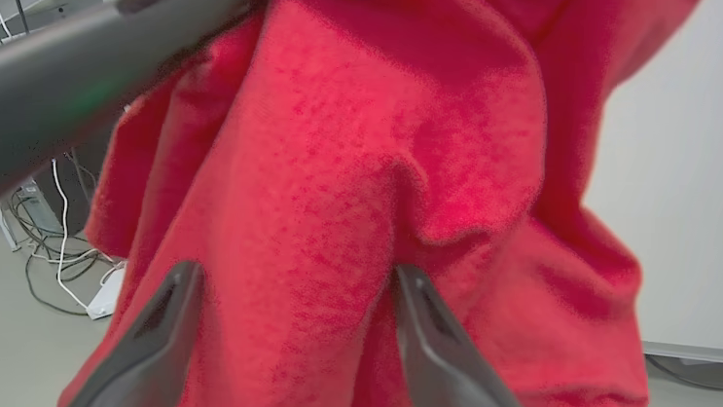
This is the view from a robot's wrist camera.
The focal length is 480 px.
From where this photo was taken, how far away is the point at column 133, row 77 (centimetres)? Approximately 8.2 centimetres
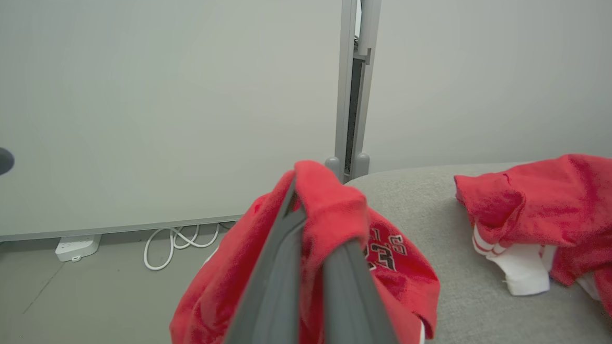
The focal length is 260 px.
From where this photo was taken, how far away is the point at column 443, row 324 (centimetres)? Approximately 19.8 centimetres
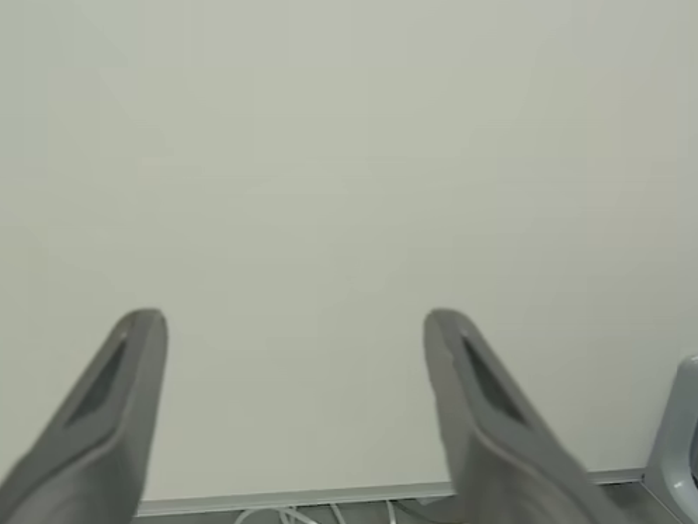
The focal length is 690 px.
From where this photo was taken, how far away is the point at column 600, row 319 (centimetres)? Approximately 76.1 centimetres
